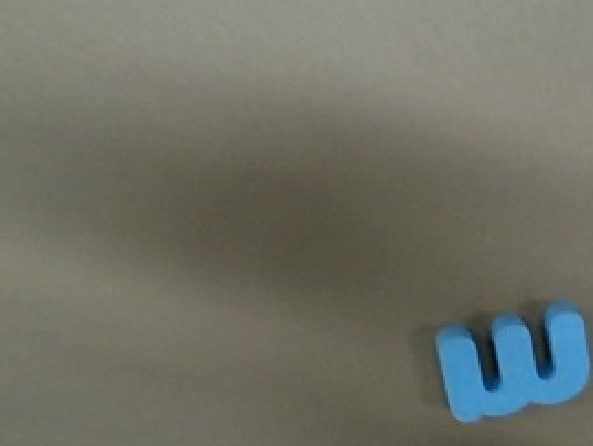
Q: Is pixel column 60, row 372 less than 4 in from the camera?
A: nope
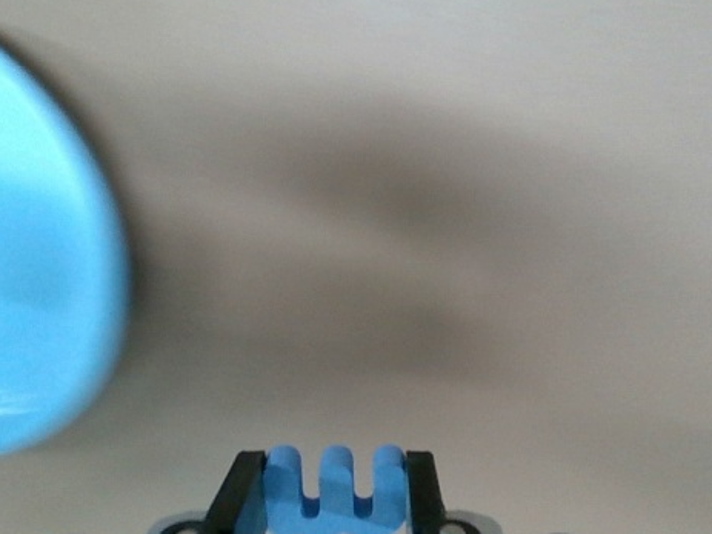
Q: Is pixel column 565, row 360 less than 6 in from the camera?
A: nope
